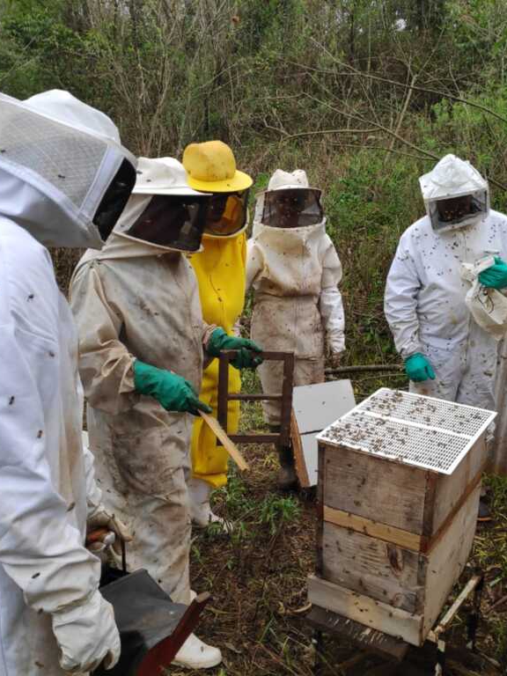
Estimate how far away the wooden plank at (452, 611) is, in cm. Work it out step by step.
Opposite edges: (482, 575), (432, 643)
Physical span ≈ 34.4 cm
Apparent span = sqrt((482 - 432)^2 + (643 - 575)^2) = 84 px
Focal length ≈ 600 px
Depth = focal length * physical span / apparent span = 600 * 34.4 / 84 = 245.7 cm
